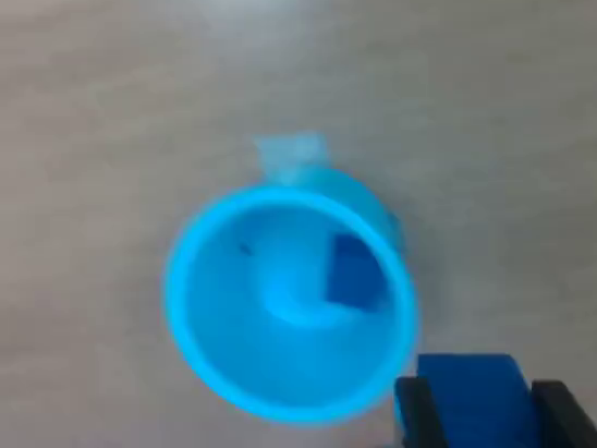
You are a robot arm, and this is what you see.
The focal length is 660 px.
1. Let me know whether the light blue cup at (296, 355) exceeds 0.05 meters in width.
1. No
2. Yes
2
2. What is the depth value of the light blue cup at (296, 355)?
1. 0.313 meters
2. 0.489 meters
1
